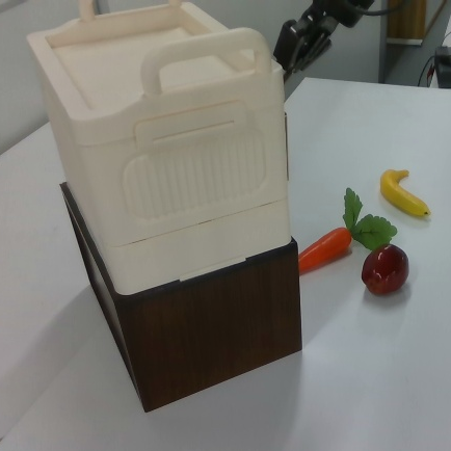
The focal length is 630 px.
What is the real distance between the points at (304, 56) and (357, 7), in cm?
8.9
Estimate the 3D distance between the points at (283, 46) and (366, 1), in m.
0.113
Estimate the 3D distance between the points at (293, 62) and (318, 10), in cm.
7.4
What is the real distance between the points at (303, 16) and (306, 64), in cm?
9.0
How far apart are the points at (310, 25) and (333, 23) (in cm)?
5.4
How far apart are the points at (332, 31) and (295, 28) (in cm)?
8.9
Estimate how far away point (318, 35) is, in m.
0.790
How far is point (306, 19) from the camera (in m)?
0.771
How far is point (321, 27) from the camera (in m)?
0.790
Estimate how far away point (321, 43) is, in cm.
81.7
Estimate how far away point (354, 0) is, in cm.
75.8
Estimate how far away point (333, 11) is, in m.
0.764
